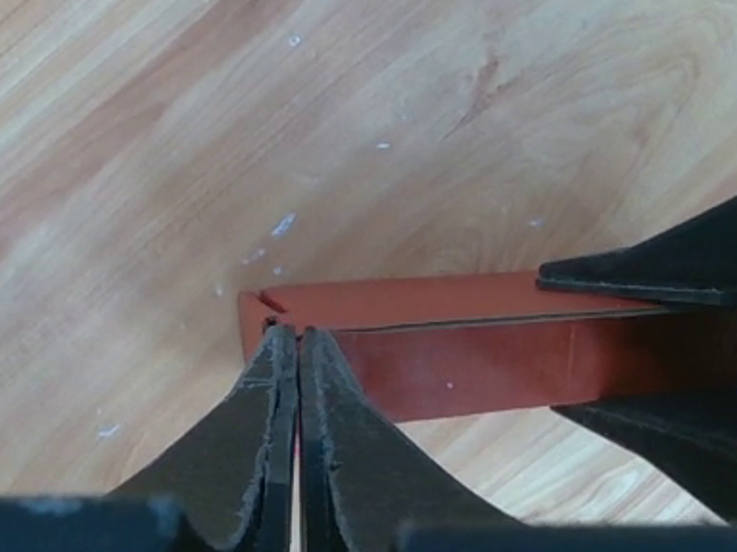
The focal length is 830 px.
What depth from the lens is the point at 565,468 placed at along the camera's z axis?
27.4 centimetres

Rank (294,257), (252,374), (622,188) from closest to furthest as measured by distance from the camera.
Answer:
(252,374), (294,257), (622,188)

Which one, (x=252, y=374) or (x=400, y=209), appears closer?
(x=252, y=374)

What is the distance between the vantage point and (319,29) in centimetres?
24.0

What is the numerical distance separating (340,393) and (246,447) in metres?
0.02

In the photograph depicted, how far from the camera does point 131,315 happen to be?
0.777 feet

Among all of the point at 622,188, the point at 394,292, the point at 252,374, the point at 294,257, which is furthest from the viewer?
the point at 622,188

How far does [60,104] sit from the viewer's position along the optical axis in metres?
0.23

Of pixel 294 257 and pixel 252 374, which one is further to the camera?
pixel 294 257

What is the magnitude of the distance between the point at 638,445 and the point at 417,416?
0.05m

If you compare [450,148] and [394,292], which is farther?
[450,148]

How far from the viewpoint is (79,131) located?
228 millimetres

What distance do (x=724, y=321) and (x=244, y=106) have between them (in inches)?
5.40

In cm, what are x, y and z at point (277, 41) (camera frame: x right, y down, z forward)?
(-2.7, -6.8, 23.7)

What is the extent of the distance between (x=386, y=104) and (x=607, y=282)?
97 millimetres

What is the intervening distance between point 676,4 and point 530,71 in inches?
2.08

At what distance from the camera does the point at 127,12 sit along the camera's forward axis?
0.23m

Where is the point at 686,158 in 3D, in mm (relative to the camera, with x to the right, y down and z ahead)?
(100, -38, 271)

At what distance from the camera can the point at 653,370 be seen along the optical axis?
0.18 metres

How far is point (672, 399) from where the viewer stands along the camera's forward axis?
181mm

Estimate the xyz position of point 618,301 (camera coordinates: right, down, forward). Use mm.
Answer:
(54, 5, 186)

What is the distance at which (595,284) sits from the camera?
0.18 metres

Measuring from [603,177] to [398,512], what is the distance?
21.0 centimetres
